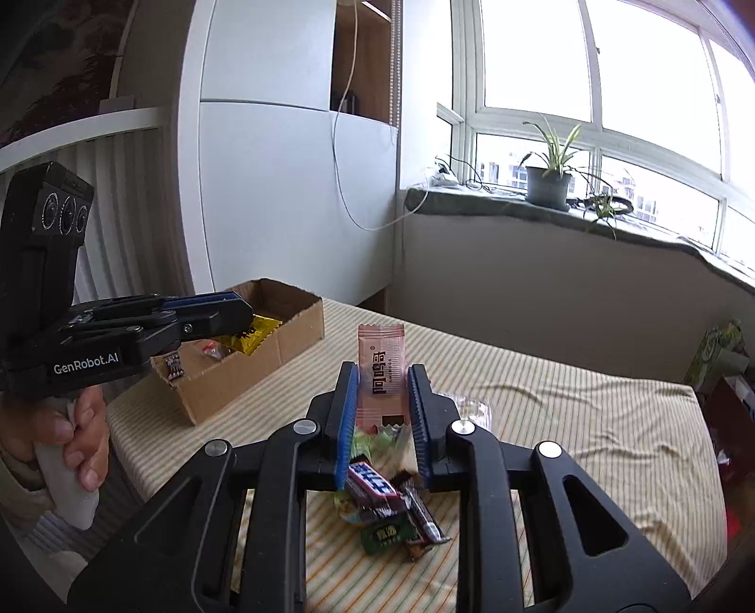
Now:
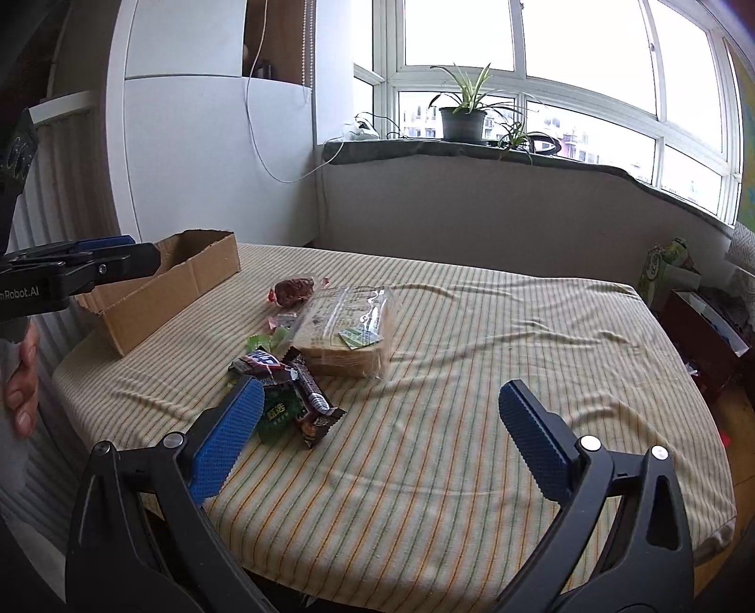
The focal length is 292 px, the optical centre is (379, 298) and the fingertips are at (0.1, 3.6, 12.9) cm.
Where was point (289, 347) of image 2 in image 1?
[401, 470]
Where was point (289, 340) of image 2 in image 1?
[398, 460]
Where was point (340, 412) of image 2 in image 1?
[449, 540]
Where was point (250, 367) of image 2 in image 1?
[365, 494]
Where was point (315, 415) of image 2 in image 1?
[428, 542]
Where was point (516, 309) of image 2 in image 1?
[595, 419]
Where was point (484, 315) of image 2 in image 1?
[568, 427]
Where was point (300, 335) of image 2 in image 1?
[410, 455]
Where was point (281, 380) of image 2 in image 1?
[397, 509]
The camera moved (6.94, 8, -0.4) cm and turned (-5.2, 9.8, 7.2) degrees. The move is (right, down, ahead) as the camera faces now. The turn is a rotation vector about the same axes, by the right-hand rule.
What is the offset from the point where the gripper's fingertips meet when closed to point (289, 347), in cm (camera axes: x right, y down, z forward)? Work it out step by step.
In image 1: (401, 470)
Lens distortion: too large to triangulate
Estimated depth ≈ 22.9 cm
Right of the camera ≈ -7.3 cm
Down from the camera ≈ 4.0 cm
From the fingertips = (right, down, depth) - fingertips = (-7.3, 4.0, 22.9) - (0.1, 3.6, 12.9) = (-7.4, 0.4, 10.0) cm
Would the fingertips close on that exact spot? no
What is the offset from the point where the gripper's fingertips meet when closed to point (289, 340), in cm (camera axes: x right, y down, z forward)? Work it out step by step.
In image 1: (398, 460)
Lens distortion: too large to triangulate
Estimated depth ≈ 23.1 cm
Right of the camera ≈ -7.4 cm
Down from the camera ≈ 3.5 cm
From the fingertips = (right, down, depth) - fingertips = (-7.4, 3.5, 23.1) - (0.1, 3.6, 12.9) = (-7.5, -0.1, 10.2) cm
Would the fingertips close on that exact spot? no
